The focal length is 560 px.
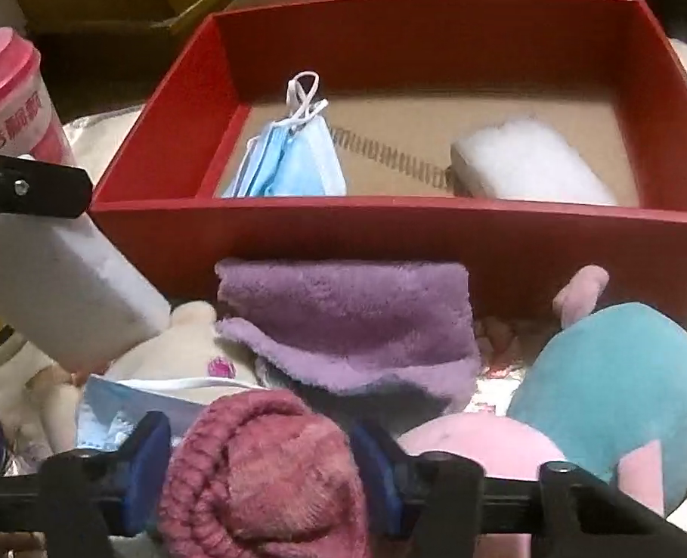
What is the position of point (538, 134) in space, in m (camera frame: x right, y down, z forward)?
(0.106, -0.077, 0.284)

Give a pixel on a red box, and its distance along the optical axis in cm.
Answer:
[411, 230], 21.4 cm

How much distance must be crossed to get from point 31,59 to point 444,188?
0.23 metres

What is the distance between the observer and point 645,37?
0.887 ft

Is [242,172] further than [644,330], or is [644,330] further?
[242,172]

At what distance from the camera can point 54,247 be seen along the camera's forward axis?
17.7 cm

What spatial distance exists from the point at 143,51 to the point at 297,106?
2.197 ft

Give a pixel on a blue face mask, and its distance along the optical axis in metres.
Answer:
(298, 158), 0.295 metres

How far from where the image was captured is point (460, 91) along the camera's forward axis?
351 millimetres

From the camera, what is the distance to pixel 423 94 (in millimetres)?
355

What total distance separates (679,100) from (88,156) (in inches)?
15.04

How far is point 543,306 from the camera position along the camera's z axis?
0.778 feet

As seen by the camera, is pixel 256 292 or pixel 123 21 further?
pixel 123 21

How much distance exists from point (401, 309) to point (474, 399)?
5.4cm

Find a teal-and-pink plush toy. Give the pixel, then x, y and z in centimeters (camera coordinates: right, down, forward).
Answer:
[615,377], at (8.2, 2.8, 15.2)

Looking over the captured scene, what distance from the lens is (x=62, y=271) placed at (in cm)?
18.5

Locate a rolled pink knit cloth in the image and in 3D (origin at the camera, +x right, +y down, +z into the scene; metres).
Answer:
(264, 491), at (-0.016, 0.044, 0.112)

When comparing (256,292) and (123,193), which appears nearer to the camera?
(256,292)

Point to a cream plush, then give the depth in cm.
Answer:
[177,347], 21.6 cm

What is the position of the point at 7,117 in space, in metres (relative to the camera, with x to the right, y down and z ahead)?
(-0.164, -0.083, 0.237)

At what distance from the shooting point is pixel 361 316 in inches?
8.66

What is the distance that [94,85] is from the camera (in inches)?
38.60

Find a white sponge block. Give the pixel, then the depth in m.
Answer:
(532, 169), 0.266 m
